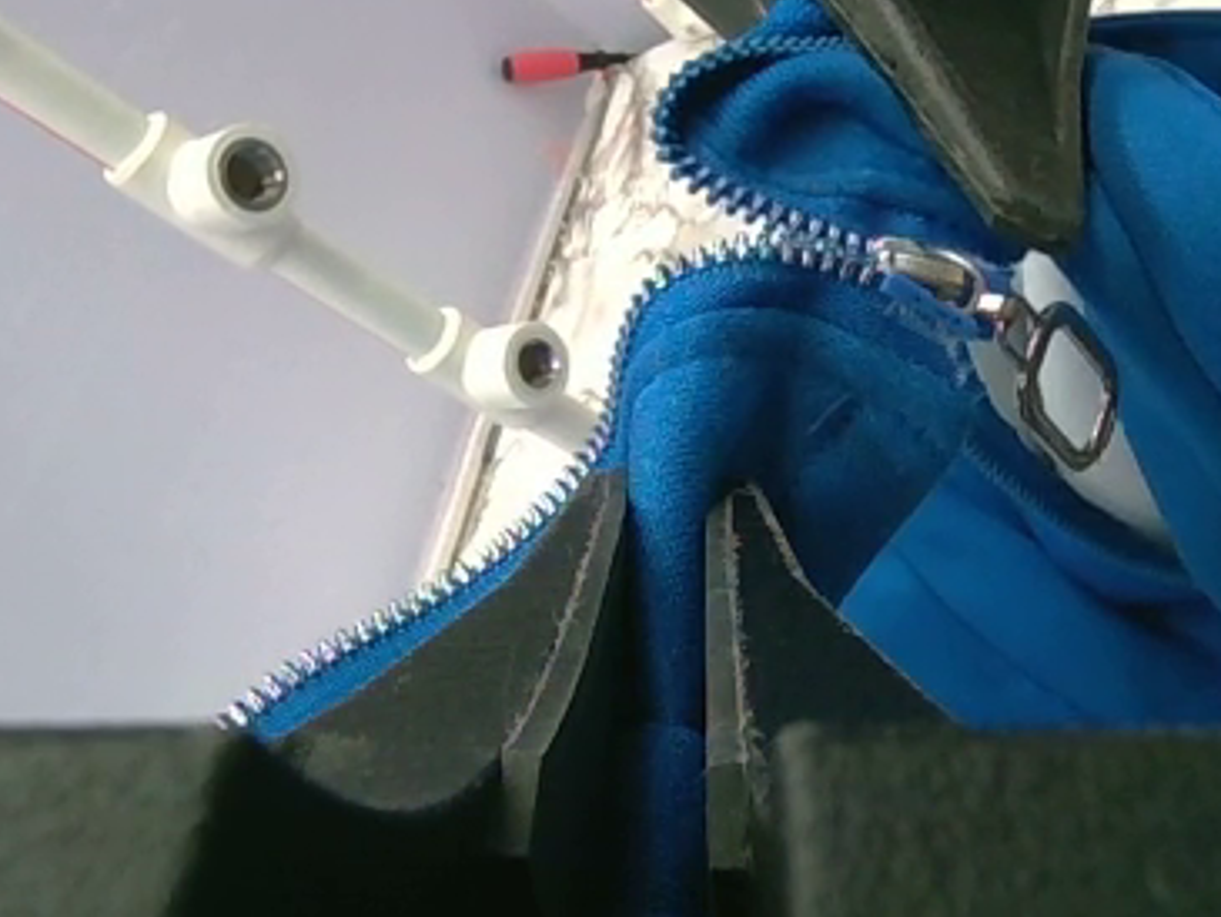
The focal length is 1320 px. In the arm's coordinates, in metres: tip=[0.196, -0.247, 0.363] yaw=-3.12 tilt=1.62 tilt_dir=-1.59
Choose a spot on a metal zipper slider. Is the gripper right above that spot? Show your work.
Metal zipper slider: pixel (958, 279)
Where the gripper would land: (674, 509)
Error right in the picture ≈ 0.034 m
Error up in the picture ≈ 0.024 m
Picture right, in the arm's axes = (cos(yaw), sin(yaw)) = (cos(-3.12), sin(-3.12)) = (-1.000, -0.022)
Picture up, in the arm's axes = (-sin(yaw), cos(yaw)) = (0.022, -1.000)
Move = error right × picture right + error up × picture up = 0.034 × (-1.000, -0.022) + 0.024 × (0.022, -1.000) = (-0.033, -0.025) m
Goal = tip + move = (0.196, -0.247) + (-0.033, -0.025) = (0.163, -0.272) m
Length of the move = √((-0.033)² + (-0.025)²) = 0.041 m
Lined up (within 0.02 m)? 0.041 ≥ 0.02, so no
